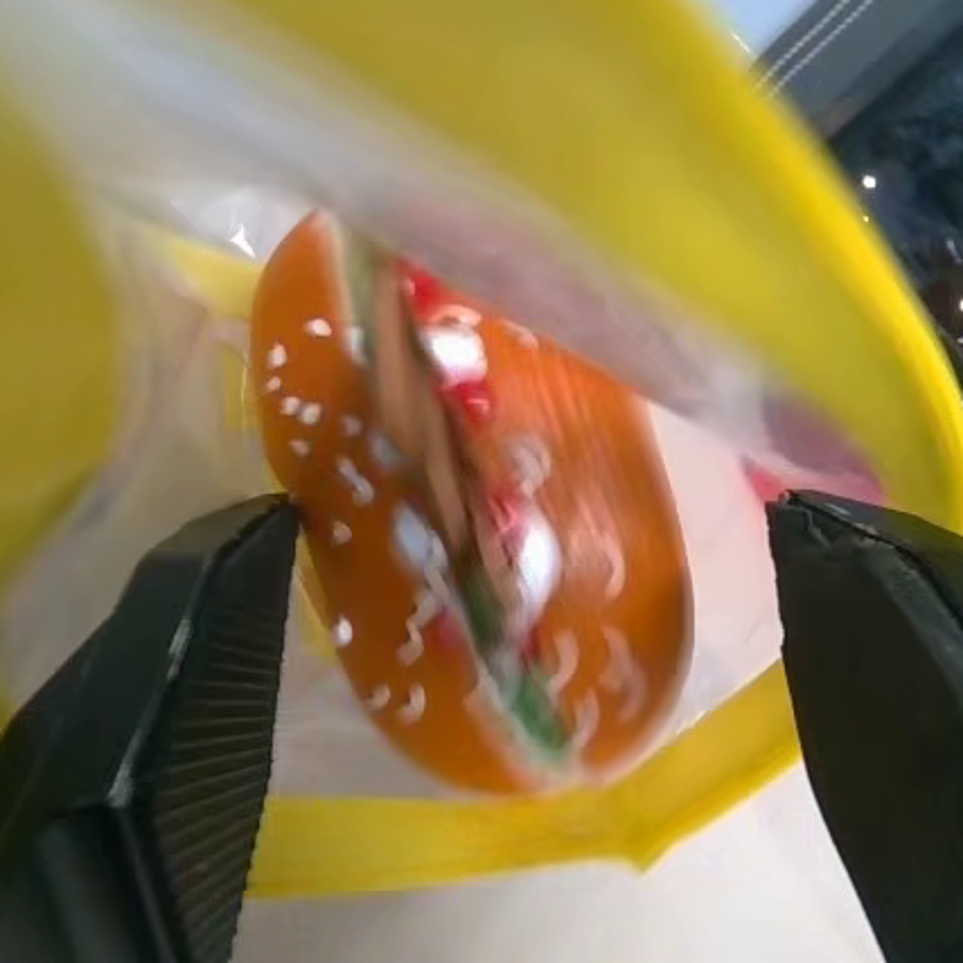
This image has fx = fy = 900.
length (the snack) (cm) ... 6.1
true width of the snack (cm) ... 4.1
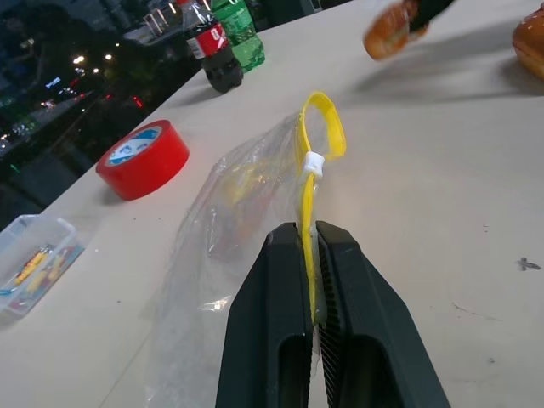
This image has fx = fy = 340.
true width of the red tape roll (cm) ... 9.9
